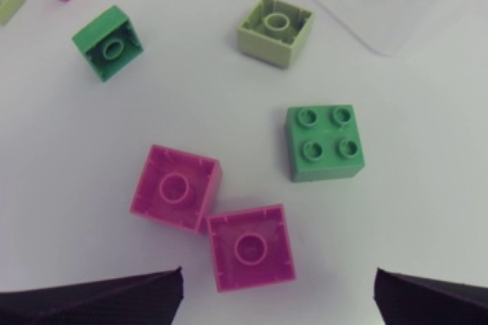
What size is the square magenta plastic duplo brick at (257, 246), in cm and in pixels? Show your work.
Real size ≈ 3.1 cm
Edges: (213, 254), (289, 241)
Apparent size = √((289 − 213)² + (254 − 241)²) = 77 px
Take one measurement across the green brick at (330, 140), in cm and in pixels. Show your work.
Real size ≈ 3.1 cm
Edges: (289, 145), (359, 138)
Apparent size = √((359 − 289)² + (145 − 138)²) = 70 px
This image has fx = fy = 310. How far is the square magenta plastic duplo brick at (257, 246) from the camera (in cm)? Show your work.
Depth = focal length × real size / apparent size = 310 × 3.1 / 77 = 12.5 cm
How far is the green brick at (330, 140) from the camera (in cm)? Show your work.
Depth = focal length × real size / apparent size = 310 × 3.1 / 70 = 13.7 cm
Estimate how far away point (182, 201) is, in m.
0.124
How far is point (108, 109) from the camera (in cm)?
15.3
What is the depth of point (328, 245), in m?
0.148
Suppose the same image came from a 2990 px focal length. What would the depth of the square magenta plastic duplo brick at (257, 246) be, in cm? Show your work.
Depth = focal length × real size / apparent size = 2990 × 3.1 / 77 = 120.4 cm
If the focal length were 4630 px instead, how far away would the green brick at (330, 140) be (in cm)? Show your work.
Depth = focal length × real size / apparent size = 4630 × 3.1 / 70 = 205.0 cm
